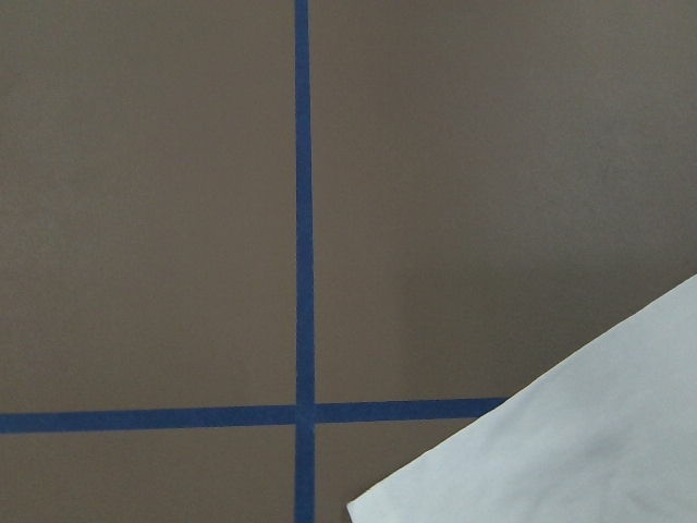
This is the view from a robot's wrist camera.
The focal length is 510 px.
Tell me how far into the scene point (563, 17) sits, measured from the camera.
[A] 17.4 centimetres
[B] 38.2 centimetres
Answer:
B
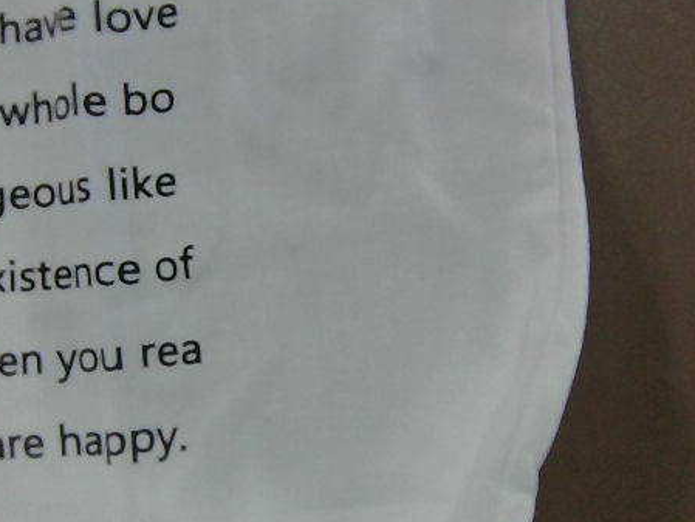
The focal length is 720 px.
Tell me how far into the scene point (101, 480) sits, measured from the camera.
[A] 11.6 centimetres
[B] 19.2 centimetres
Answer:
B
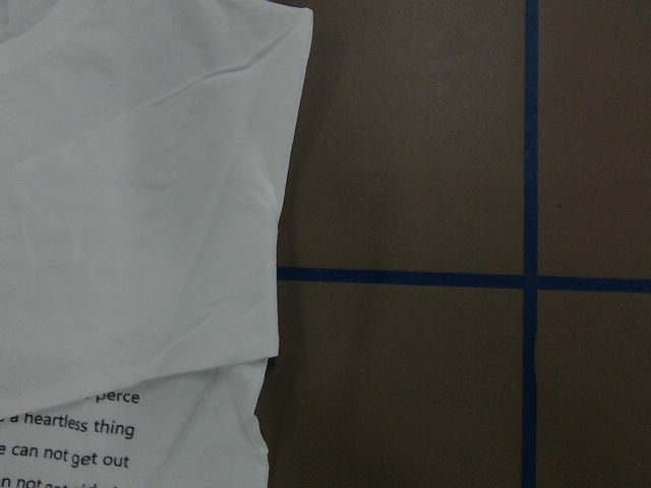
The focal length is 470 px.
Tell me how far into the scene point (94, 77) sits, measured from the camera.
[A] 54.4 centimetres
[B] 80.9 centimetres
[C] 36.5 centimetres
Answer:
C
